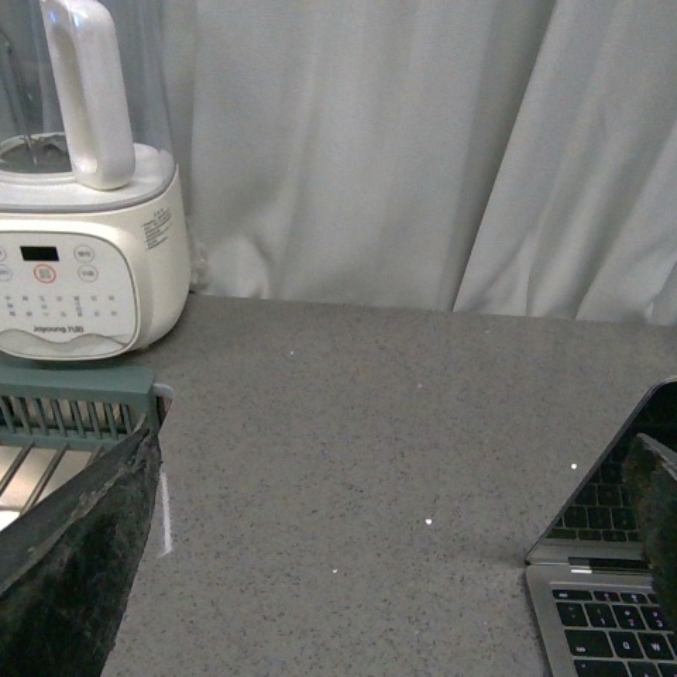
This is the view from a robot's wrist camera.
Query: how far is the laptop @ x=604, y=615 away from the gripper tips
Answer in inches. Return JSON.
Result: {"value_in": 13.9}
